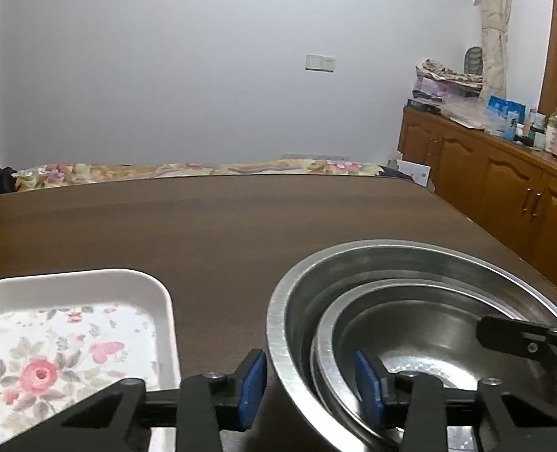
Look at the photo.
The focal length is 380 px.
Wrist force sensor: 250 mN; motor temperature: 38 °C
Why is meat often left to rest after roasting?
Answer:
Resting helps the meat keep more of its juices when it is cut.
Ranking the large steel bowl @ 412,268 and pixel 22,138 by distance from the camera, which comes out farther?
Answer:
pixel 22,138
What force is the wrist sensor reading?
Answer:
250 mN
Measure the large steel bowl @ 412,268 to the smaller steel bowl @ 417,323, straight line. Use centimeters. A rough figure will do. Just the number.
Answer:
3
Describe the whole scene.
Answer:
A dark brown table holds a white floral tray on the left and two metal bowls, one inside the other, on the right, with a black and blue gripper in front. Behind the table is some floral fabric against a plain pale wall with a switch plate. A wooden cabinet with assorted items on top stands at the right.
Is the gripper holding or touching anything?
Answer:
Nothing clearly held; fingers straddle the bowl rims
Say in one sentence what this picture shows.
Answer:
A gripper with blue fingertips is over a dark table, next to two nested metal bowls and a white tray with a floral pattern.
